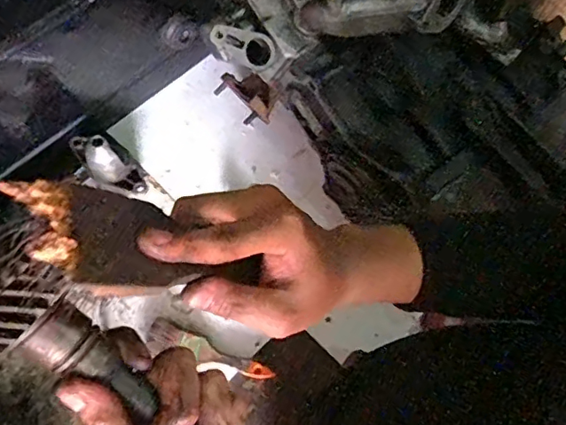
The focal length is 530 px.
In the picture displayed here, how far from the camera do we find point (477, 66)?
0.620 m

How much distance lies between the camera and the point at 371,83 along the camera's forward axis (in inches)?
24.53

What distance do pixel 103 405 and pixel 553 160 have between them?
1.776 ft

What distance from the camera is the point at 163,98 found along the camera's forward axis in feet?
3.024

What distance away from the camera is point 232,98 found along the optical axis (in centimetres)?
87.4

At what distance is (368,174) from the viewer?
25.63 inches

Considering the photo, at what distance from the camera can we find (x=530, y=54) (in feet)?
2.095

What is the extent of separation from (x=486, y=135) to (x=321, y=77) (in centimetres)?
20.8

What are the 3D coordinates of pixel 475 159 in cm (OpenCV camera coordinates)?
(23.1, -6.4, 61.5)

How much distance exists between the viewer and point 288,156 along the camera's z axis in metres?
0.876

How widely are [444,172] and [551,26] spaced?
0.842ft

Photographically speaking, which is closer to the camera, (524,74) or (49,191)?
(49,191)

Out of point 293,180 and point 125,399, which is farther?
point 293,180

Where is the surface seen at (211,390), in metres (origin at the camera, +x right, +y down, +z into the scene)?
(-0.036, 0.090, 0.270)

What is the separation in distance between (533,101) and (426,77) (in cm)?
13.8

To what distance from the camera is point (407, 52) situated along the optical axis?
597 mm

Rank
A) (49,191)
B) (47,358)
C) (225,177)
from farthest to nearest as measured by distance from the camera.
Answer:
(225,177) > (47,358) > (49,191)

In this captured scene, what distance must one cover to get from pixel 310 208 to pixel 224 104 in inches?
8.76

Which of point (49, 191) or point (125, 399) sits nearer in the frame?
point (49, 191)

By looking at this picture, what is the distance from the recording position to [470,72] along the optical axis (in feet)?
2.022

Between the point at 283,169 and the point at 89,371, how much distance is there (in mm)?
649

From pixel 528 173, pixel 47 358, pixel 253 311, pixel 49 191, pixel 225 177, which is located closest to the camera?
pixel 49 191

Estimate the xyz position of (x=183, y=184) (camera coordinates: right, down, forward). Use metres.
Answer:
(-0.156, -0.045, 0.843)
